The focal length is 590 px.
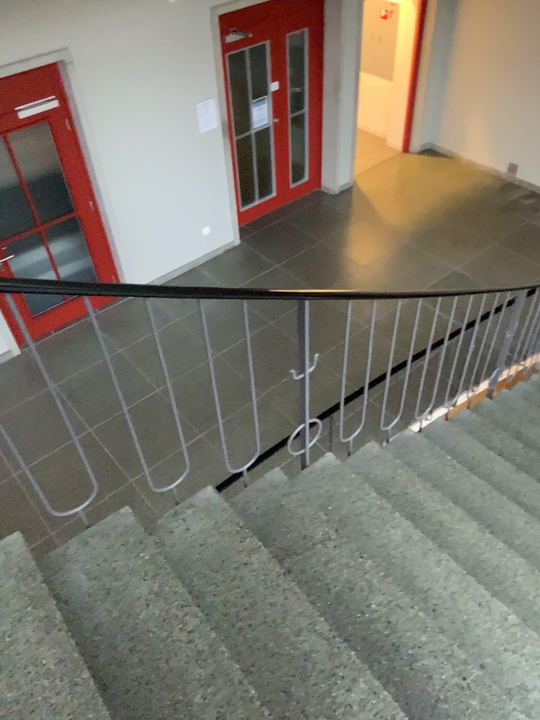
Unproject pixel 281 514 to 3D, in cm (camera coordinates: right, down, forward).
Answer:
(5, 60, 218)

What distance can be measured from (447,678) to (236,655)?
2.10 feet

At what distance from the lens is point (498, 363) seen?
3.48 metres

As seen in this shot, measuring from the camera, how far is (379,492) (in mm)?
2543

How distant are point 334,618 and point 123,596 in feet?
2.22

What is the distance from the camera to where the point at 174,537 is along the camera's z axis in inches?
75.2

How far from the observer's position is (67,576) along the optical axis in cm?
170

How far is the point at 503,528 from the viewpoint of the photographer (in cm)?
251

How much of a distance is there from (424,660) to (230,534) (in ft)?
2.32

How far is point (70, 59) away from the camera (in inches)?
185

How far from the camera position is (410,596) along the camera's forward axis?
203cm

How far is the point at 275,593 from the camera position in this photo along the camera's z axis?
70.4 inches

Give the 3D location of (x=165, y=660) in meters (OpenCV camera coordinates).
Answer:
(-0.26, 0.79, 1.52)

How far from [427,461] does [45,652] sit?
1994mm

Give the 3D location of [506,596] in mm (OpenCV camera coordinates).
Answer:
(859, 882, 2148)

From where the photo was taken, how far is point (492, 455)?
306cm
